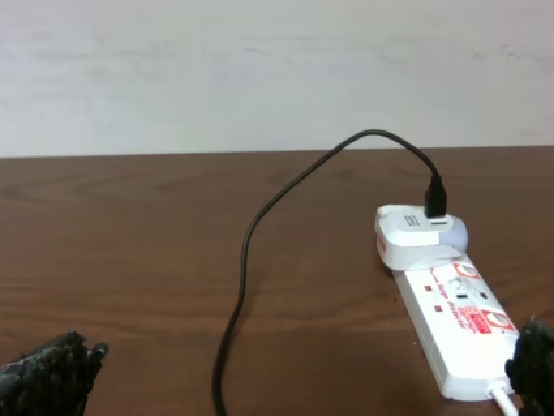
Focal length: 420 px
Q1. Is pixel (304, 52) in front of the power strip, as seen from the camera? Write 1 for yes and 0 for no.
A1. 0

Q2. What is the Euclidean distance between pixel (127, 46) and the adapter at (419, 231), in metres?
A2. The 3D distance between pixel (127, 46) and the adapter at (419, 231) comes to 0.439 m.

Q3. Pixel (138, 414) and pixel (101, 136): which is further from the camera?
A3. Between pixel (138, 414) and pixel (101, 136), the more distant from the lens is pixel (101, 136).

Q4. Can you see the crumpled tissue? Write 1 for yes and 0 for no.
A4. 0

